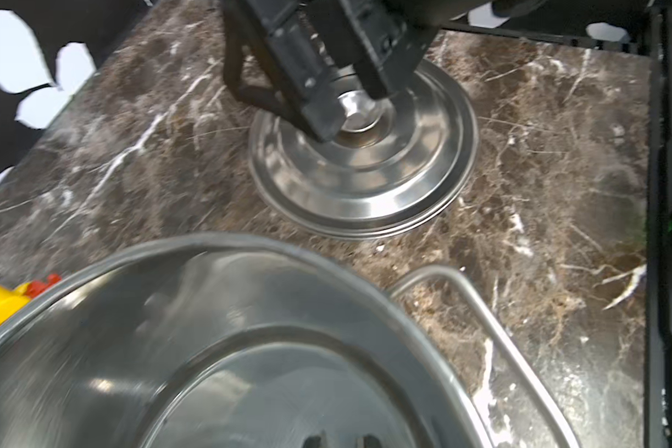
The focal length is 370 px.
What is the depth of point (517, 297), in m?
0.326
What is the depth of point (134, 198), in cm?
42.7
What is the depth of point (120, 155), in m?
0.459
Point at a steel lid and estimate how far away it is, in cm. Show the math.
Pixel: (365, 184)
Edges: (266, 201), (472, 109)
Apparent span = √((472 - 266)² + (201 - 109)²) = 226 px
Real span ≈ 25.3 cm
Distance = focal length × real span / apparent span = 370 × 25.3 / 226 = 41.4 cm
